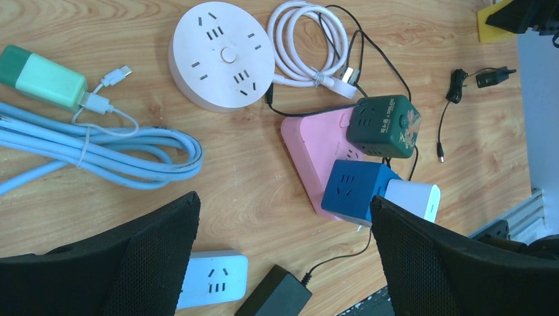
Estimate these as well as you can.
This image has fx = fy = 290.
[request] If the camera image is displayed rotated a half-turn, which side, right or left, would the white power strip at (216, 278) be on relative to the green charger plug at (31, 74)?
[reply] left
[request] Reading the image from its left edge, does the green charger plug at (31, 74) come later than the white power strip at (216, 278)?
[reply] no
